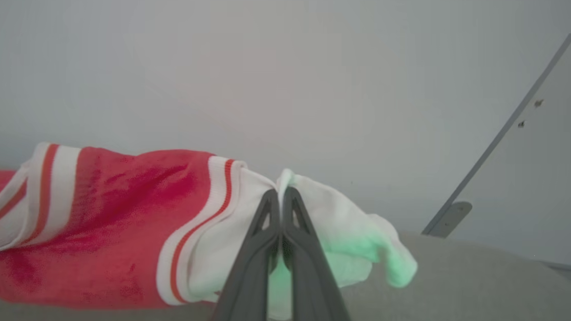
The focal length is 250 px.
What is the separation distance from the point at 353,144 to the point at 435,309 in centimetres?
21.8

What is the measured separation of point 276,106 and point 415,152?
0.721 ft

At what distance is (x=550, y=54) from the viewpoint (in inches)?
11.49

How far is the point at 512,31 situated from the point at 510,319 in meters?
0.309

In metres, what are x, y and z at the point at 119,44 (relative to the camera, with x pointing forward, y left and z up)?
(0.299, 0.210, 0.146)

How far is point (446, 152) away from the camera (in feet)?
1.263

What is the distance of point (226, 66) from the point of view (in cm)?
31.3

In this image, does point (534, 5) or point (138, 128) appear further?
point (138, 128)

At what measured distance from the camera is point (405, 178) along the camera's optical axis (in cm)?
41.8

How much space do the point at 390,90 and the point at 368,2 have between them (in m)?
0.110

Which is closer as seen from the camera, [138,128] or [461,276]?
[461,276]

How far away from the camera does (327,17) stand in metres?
0.275

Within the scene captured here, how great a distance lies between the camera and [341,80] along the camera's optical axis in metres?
0.321

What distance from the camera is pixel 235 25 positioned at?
0.928 ft

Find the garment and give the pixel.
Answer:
(117,234)

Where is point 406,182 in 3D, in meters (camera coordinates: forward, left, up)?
(0.424, -0.198, -0.036)

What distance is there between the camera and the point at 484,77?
310 millimetres
